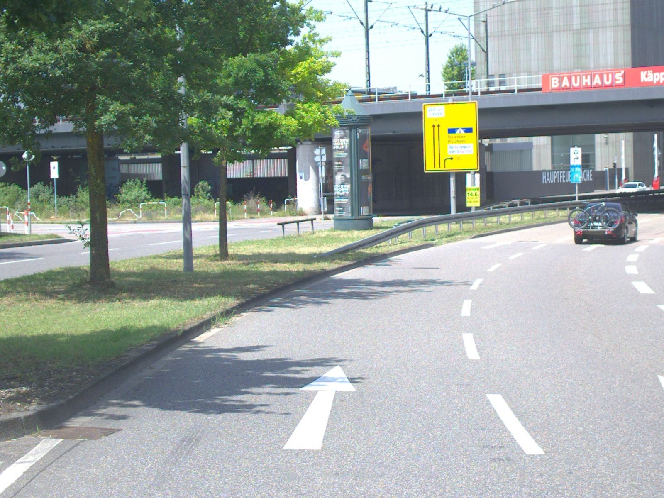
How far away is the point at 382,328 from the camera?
18.7 metres

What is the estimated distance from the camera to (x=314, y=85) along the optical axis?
34059mm

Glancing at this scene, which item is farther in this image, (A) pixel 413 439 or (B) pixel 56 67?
(B) pixel 56 67

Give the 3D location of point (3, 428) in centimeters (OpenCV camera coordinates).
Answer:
(-219, 118, 947)

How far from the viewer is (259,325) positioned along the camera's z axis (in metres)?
18.9

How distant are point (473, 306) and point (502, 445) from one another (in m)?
13.3

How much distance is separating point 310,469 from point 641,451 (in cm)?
233

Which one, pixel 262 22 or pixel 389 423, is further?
pixel 262 22

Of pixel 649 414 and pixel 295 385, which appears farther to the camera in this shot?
pixel 295 385

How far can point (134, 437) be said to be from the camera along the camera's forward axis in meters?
9.95

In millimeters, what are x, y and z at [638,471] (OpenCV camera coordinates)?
(1908, 1380, 8864)

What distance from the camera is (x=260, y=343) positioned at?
16.6 m

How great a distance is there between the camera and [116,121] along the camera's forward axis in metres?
19.6

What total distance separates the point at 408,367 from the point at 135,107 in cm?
744

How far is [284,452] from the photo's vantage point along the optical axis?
9.36m

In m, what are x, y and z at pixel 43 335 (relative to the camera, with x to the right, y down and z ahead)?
(-3.31, 0.99, 16.35)

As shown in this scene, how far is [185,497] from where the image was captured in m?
7.97

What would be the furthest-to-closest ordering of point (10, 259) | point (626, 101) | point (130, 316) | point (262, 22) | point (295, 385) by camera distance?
point (626, 101) → point (10, 259) → point (262, 22) → point (130, 316) → point (295, 385)

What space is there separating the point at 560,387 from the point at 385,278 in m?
17.2

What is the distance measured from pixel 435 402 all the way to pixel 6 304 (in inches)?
423

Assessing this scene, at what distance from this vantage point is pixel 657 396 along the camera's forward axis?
496 inches

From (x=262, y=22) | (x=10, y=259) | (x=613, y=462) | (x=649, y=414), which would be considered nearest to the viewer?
(x=613, y=462)

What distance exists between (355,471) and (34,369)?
4786 mm
